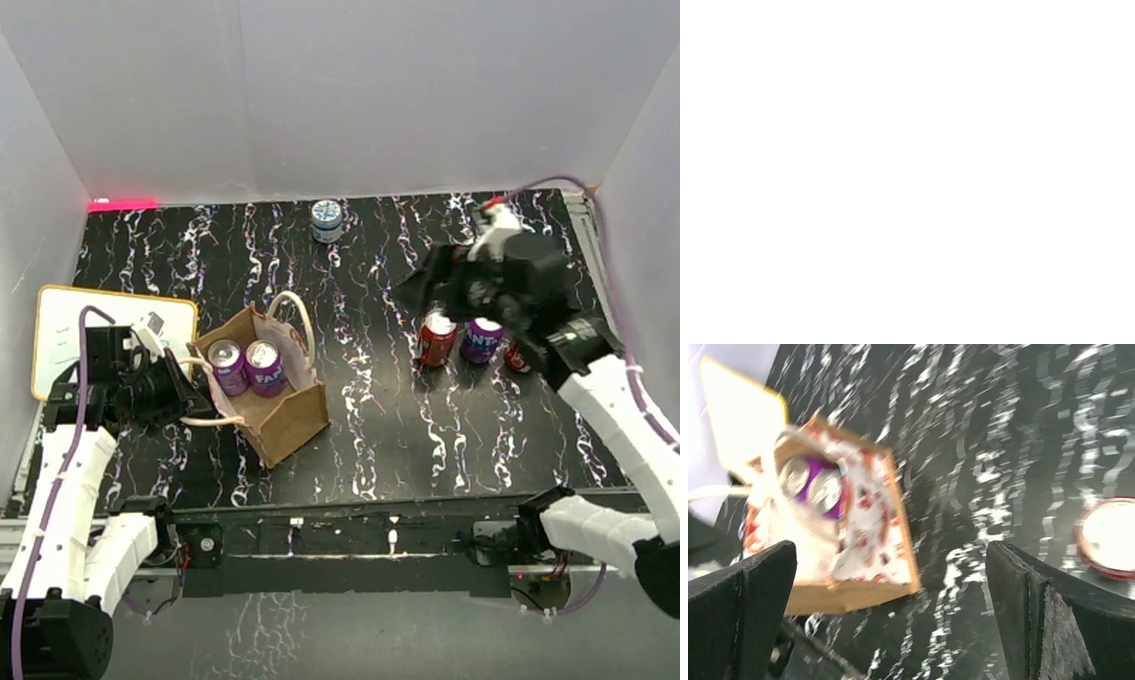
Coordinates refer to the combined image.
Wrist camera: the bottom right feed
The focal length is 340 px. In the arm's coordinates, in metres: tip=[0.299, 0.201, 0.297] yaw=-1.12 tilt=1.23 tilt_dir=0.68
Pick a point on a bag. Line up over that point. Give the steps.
Bag: pixel (854, 557)
Spot straight below the gripper: (1031, 581)
Error right in the image ≈ -0.155 m
Error up in the image ≈ 0.024 m
Image right, in the arm's axes = (cos(yaw), sin(yaw)) = (cos(-1.12), sin(-1.12)) = (0.436, -0.900)
Image up, in the arm's axes = (-sin(yaw), cos(yaw)) = (0.900, 0.436)
Move = error right · image right + error up · image up = -0.155 · (0.436, -0.900) + 0.024 · (0.900, 0.436) = (-0.046, 0.150) m
New position = tip + move = (0.299, 0.201) + (-0.046, 0.150) = (0.253, 0.351) m
Distance to move = √((-0.046)² + 0.150²) = 0.157 m
Lined up before the move (within 0.02 m)? 0.157 ≥ 0.02, so no
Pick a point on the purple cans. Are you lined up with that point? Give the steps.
Purple cans: pixel (811, 483)
Spot straight below the gripper: (1031, 581)
Error right in the image ≈ -0.234 m
Error up in the image ≈ 0.125 m
Image right, in the arm's axes = (cos(yaw), sin(yaw)) = (cos(-1.12), sin(-1.12)) = (0.436, -0.900)
Image up, in the arm's axes = (-sin(yaw), cos(yaw)) = (0.900, 0.436)
Move = error right · image right + error up · image up = -0.234 · (0.436, -0.900) + 0.125 · (0.900, 0.436) = (0.010, 0.265) m
New position = tip + move = (0.299, 0.201) + (0.010, 0.265) = (0.309, 0.466) m
Distance to move = √(0.010² + 0.265²) = 0.265 m
Lined up (within 0.02 m)? 0.265 ≥ 0.02, so no
